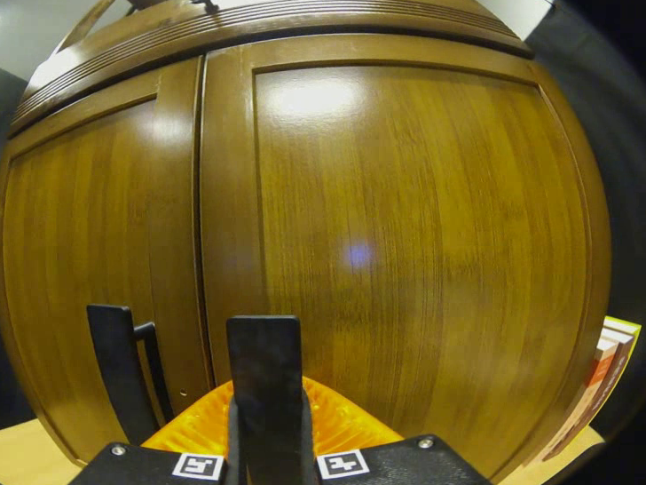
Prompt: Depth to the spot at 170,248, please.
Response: 14.6cm, roughly.

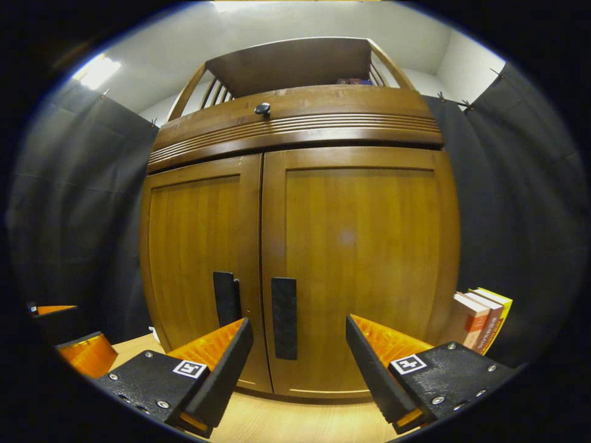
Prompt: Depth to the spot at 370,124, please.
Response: 25.9cm, roughly.

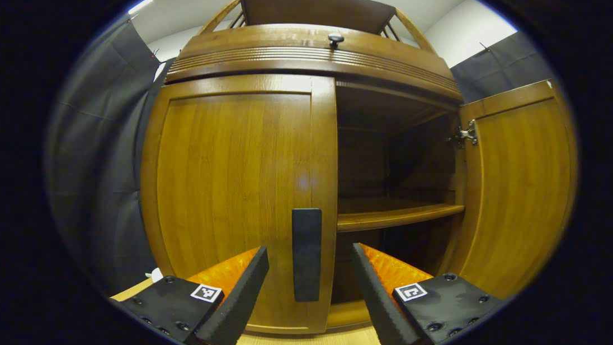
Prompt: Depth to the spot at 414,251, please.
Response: 41.3cm, roughly.

